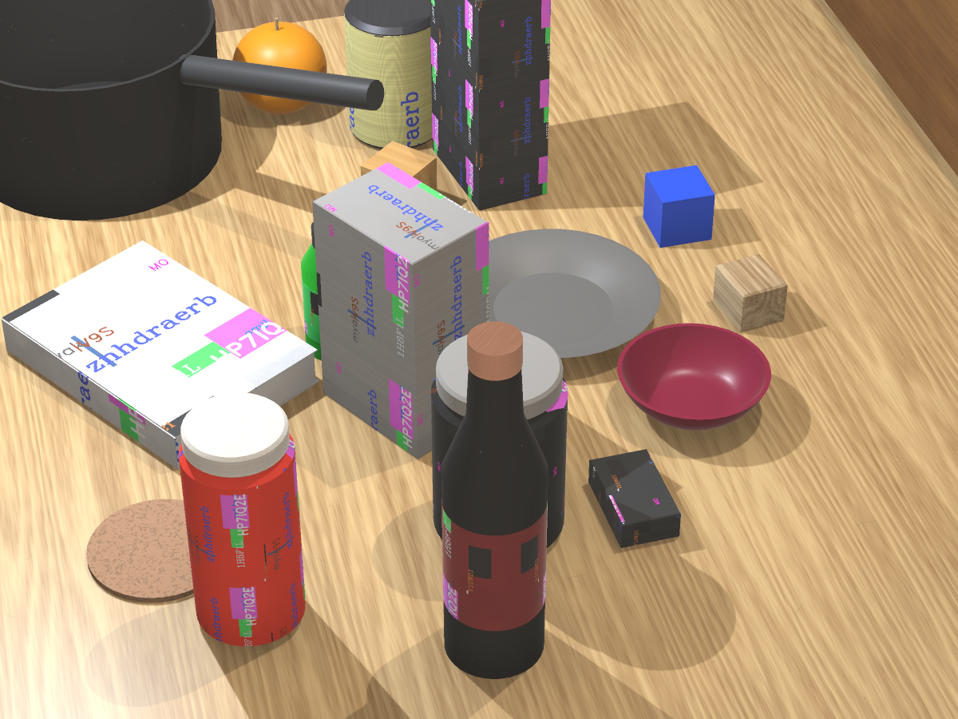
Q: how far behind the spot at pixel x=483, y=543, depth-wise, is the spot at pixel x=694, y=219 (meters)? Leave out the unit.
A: 0.40
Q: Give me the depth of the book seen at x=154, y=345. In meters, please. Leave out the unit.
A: 1.55
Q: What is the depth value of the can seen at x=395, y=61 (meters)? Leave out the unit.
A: 1.73
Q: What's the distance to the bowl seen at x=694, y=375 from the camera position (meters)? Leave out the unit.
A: 1.56
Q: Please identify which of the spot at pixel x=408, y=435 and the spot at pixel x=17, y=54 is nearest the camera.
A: spot at pixel x=408, y=435
